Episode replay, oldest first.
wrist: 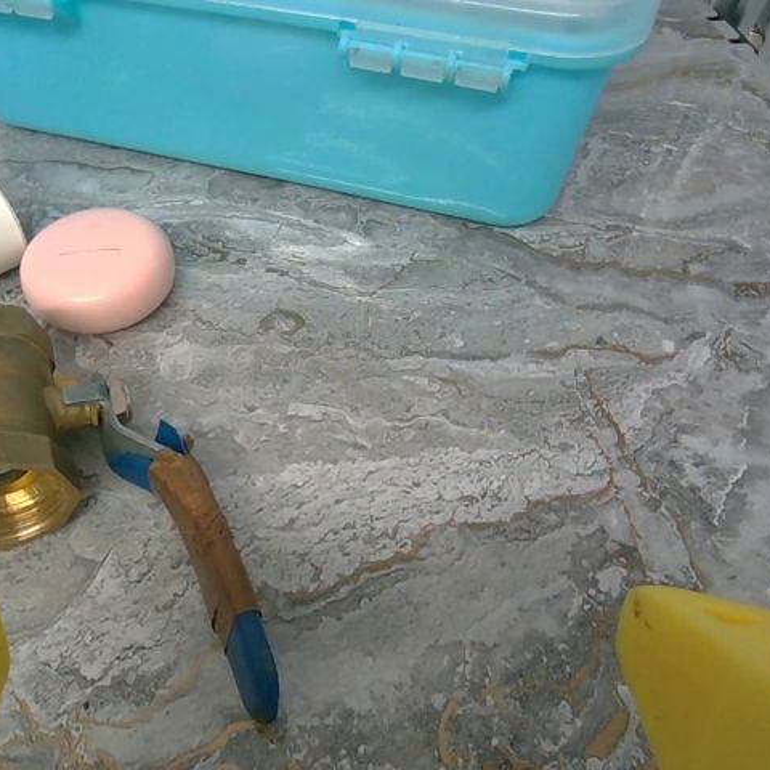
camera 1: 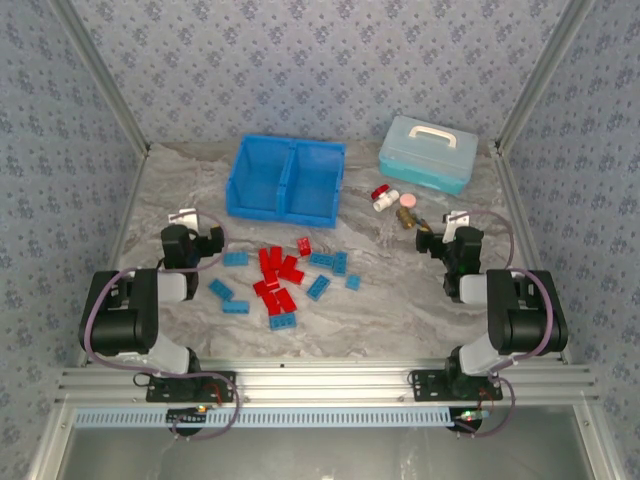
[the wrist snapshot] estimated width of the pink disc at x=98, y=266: 5 cm
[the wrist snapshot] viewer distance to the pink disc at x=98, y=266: 20 cm
